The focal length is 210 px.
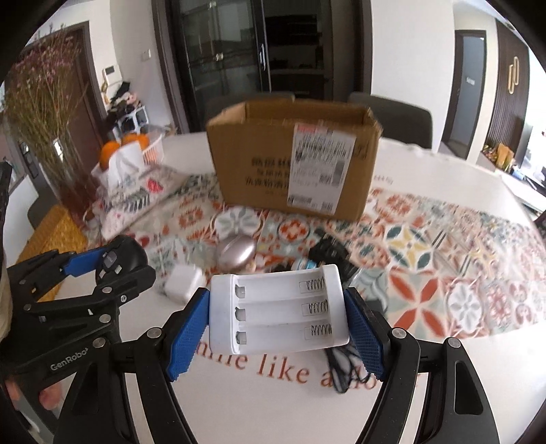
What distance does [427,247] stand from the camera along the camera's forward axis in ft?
0.897

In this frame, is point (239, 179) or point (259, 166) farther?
point (239, 179)

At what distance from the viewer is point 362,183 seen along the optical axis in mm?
260

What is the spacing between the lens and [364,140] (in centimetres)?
21.7

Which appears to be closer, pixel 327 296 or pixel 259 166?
pixel 327 296

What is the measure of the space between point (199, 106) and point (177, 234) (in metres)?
1.684

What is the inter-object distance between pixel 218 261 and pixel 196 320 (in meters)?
0.180

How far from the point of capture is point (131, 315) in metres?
0.234

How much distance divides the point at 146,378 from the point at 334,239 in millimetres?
225

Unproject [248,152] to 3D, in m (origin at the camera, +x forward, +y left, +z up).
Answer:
(0.275, 0.038, 0.114)

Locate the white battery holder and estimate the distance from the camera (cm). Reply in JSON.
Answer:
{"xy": [277, 316], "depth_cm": 10.8}

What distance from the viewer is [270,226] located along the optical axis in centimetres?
32.9

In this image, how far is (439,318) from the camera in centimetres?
19.6

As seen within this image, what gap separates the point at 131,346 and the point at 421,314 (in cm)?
28.9

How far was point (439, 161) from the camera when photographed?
0.470m

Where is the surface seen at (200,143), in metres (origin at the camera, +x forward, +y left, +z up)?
(0.617, 0.248, 0.302)

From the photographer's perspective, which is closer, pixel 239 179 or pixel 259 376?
pixel 259 376

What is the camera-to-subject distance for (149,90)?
1.287 m
